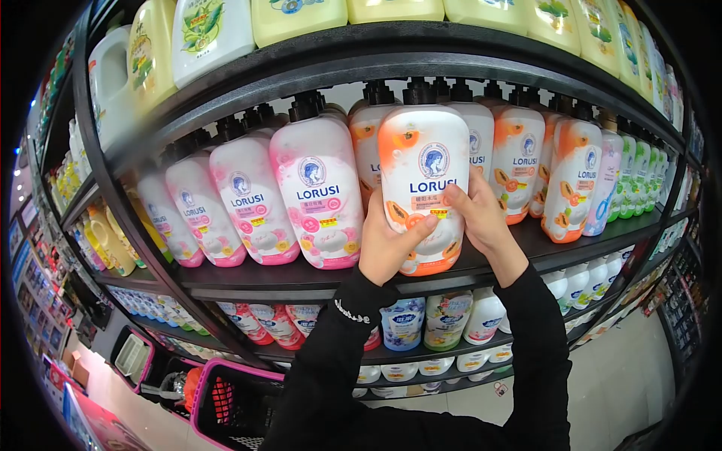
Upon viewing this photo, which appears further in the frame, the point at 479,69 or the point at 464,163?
the point at 464,163

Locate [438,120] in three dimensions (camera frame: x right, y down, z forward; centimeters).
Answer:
(7.3, -10.6, 20.0)

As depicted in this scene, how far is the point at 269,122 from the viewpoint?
12.93 inches

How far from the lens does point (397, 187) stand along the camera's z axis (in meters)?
0.242

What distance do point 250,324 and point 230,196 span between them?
0.397 m

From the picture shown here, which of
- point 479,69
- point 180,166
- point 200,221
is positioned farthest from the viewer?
point 200,221

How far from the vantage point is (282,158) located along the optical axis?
0.253 meters

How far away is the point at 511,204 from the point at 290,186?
1.168ft

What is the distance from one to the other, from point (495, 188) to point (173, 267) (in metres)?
0.682

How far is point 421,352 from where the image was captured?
1.815 ft

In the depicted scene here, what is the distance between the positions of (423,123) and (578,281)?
63.3cm

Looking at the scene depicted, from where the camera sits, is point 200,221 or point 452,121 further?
point 200,221

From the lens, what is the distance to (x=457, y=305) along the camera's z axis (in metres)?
0.410

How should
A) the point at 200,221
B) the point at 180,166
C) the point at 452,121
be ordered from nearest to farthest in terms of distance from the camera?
the point at 452,121 → the point at 180,166 → the point at 200,221

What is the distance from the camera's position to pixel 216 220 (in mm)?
326

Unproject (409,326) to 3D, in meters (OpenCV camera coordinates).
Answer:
(0.102, 0.216, 0.474)

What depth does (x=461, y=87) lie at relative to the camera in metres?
0.261

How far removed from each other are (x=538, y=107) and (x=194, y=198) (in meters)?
0.580

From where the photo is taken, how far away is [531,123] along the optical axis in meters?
0.267

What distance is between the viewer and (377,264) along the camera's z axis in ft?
0.878

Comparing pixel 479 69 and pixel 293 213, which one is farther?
pixel 293 213

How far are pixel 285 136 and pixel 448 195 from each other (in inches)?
7.65

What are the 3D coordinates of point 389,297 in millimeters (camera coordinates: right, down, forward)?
(37, 95, 313)
